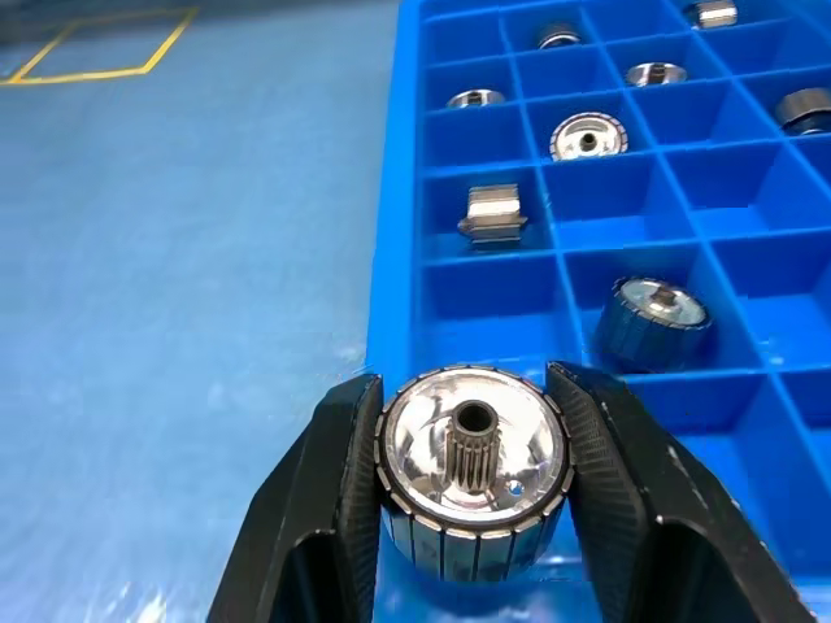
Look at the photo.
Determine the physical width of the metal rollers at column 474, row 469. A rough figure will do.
around 3 centimeters
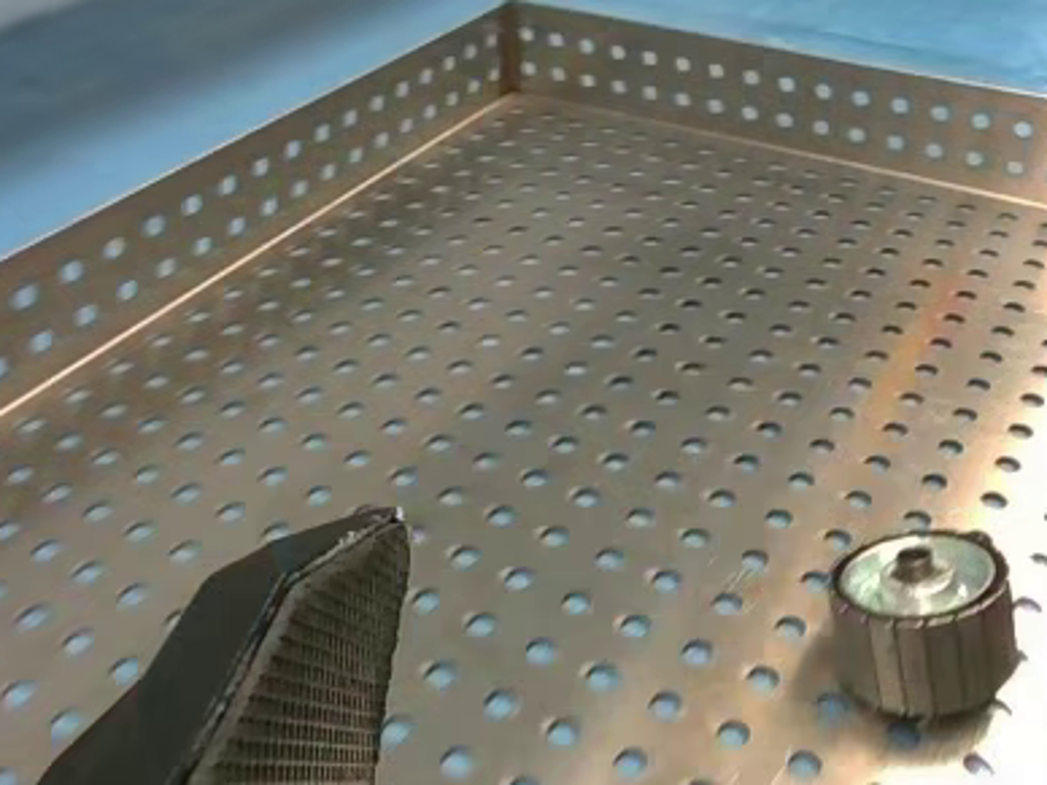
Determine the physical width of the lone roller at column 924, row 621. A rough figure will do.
around 4 centimeters
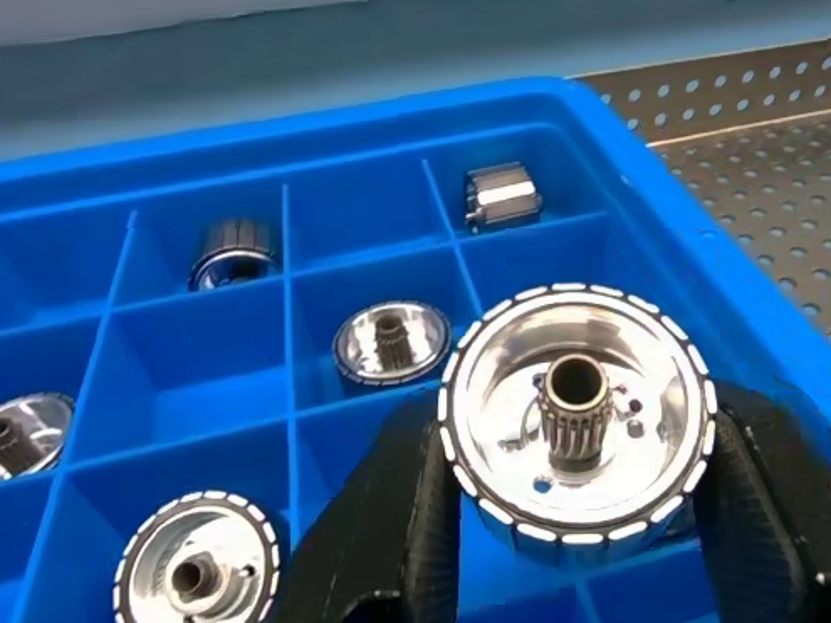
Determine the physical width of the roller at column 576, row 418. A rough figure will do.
around 4 centimeters
